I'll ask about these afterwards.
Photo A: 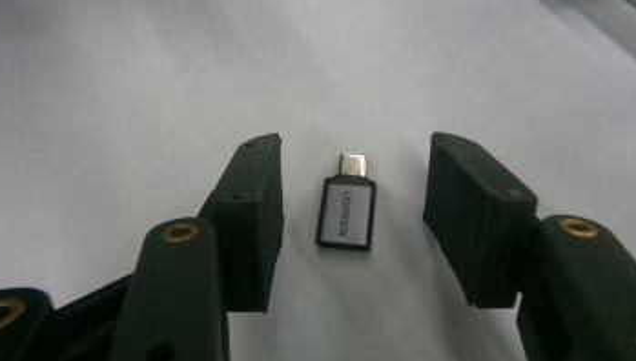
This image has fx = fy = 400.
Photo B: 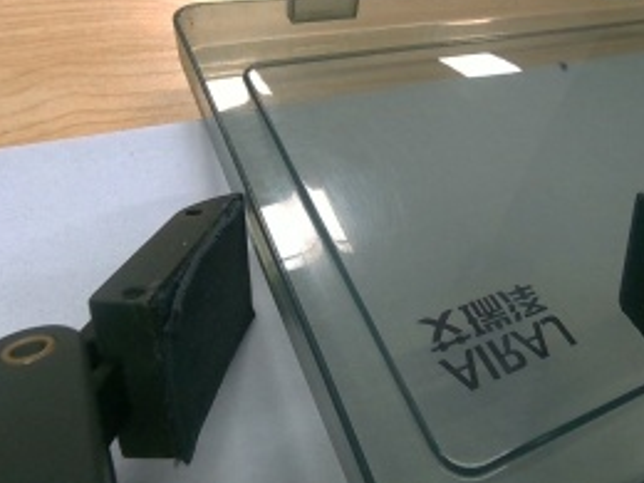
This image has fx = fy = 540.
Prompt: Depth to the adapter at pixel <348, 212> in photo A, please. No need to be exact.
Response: Its depth is about 10 cm.

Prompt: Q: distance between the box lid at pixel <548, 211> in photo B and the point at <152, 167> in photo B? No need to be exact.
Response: About 9 cm apart.

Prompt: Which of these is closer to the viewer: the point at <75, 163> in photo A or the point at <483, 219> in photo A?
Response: Closer: the point at <483, 219> in photo A

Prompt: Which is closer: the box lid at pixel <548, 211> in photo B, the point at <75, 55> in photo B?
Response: The box lid at pixel <548, 211> in photo B is closest.

